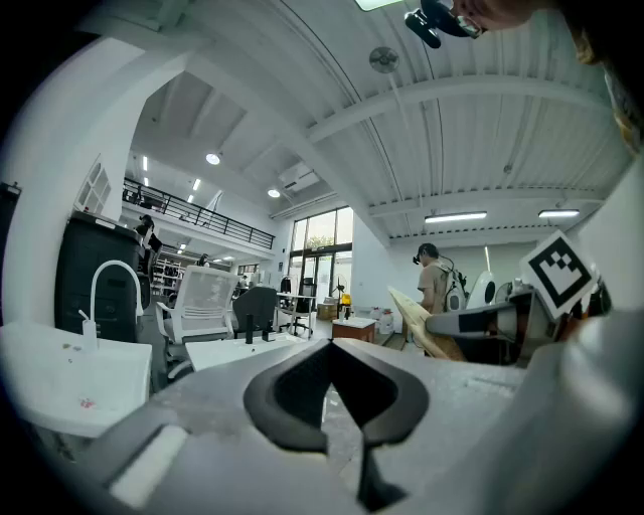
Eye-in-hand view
which nearer the spot at 204,322 or the spot at 339,248: the spot at 204,322
the spot at 257,177 to the spot at 339,248 straight line: 4.56 meters
depth separation the spot at 441,217 to the spot at 257,177: 3.28 meters
the spot at 324,234 distance to camera: 6.10 meters
camera range to the spot at 396,230: 3.87 meters
d(the spot at 253,204, the spot at 324,234): 3.76 meters
the spot at 253,204 camera distance: 6.51 meters
